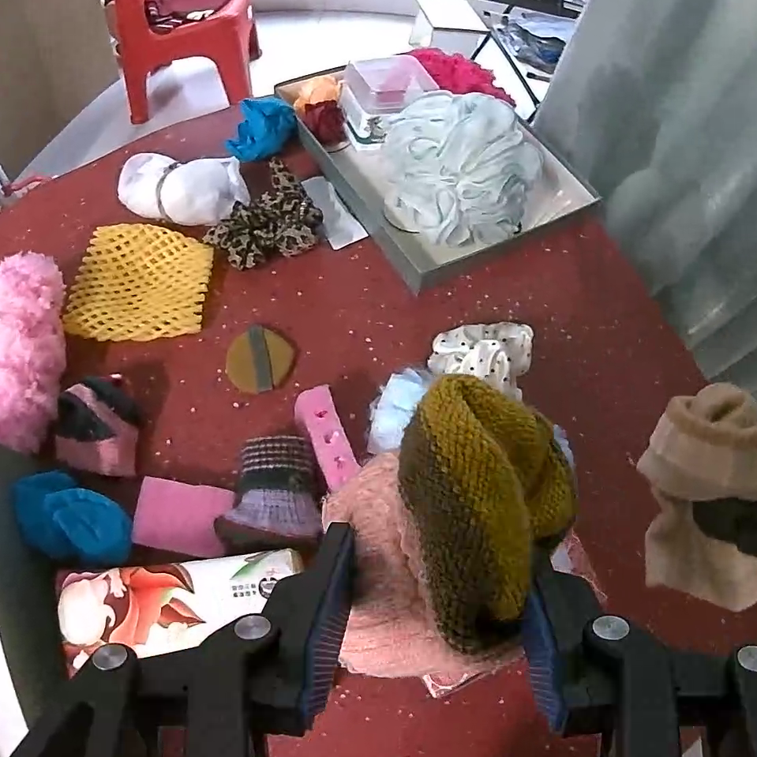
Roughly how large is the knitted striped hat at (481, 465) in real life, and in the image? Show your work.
True span ~ 5.1 cm
Endpoints: (458, 375), (520, 614)
Span in pixels = sqrt((520 - 458)**2 + (614 - 375)**2) = 247 px
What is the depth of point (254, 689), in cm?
6.7
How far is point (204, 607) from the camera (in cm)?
21.1
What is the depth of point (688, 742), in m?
0.276
